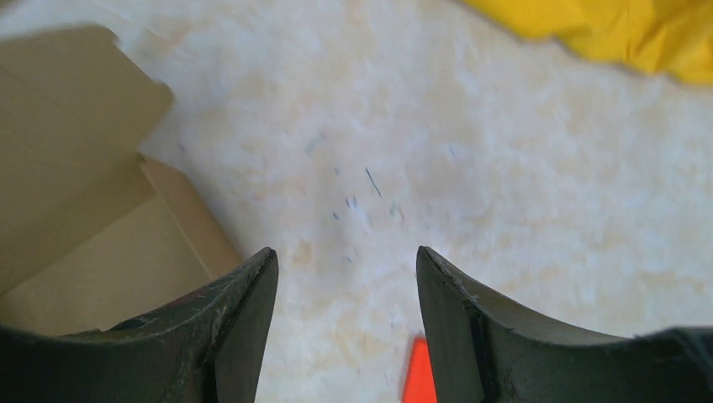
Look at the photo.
Question: How much more must the gripper move forward for its fingers to be level with the box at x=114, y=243?
Answer: 7.7cm

Question: distance left right from fingers to the box?
Answer: left 18.3cm

